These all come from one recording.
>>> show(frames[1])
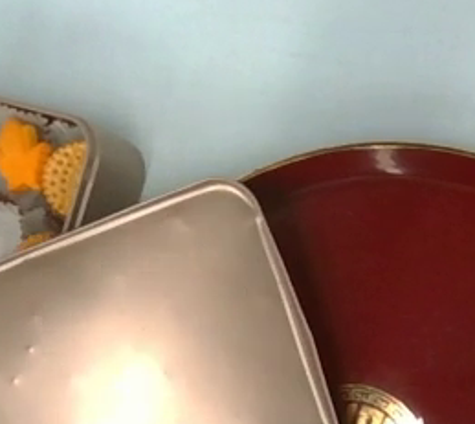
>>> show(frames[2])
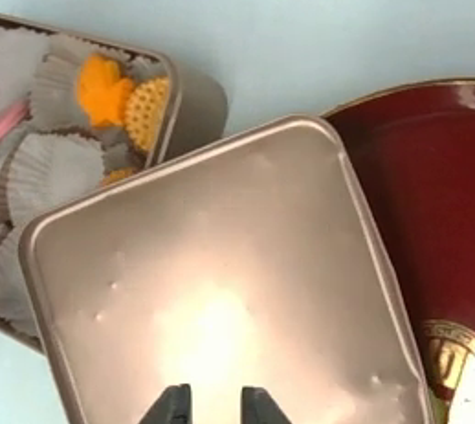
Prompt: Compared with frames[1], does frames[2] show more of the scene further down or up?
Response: down

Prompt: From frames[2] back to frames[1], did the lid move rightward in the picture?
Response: no

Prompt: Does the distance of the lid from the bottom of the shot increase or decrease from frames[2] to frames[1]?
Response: decrease

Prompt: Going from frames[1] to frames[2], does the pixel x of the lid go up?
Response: yes

